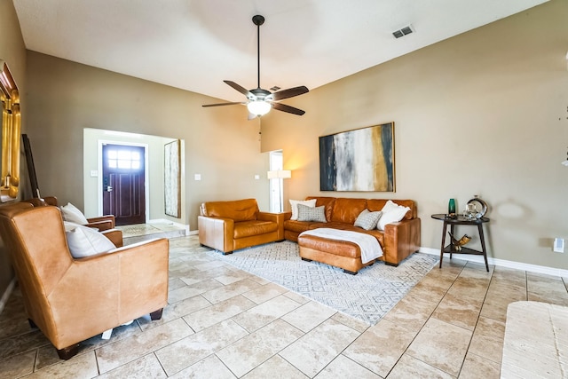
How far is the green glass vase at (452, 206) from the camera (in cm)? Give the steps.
Edge pixels: (452, 198), (452, 217)
Actual size ≈ 25.9 cm
Apparent size = 217 - 198 = 19 px
Focal length ≈ 240 px
Depth = focal length * actual size / apparent size = 240 * 25.9 / 19 = 327.2 cm
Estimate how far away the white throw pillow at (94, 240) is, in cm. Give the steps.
Edge pixels: (67, 245), (114, 245)
Actual size ≈ 31.5 cm
Apparent size = 114 - 67 = 47 px
Depth = focal length * actual size / apparent size = 240 * 31.5 / 47 = 160.9 cm
